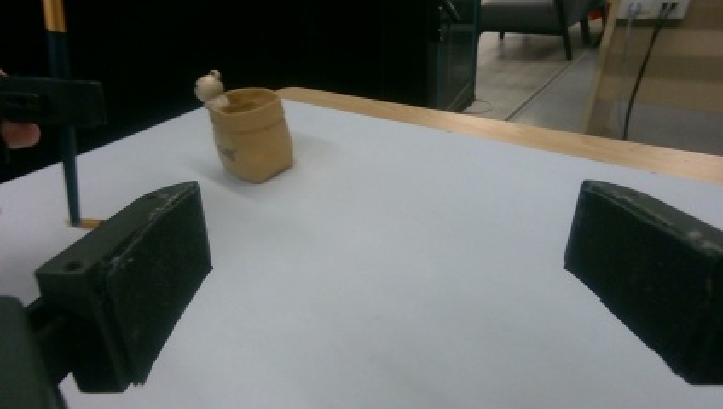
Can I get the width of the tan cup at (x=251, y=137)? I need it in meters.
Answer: I'd put it at 0.074 meters.
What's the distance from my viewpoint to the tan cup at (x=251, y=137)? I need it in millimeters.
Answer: Close to 355 millimeters.
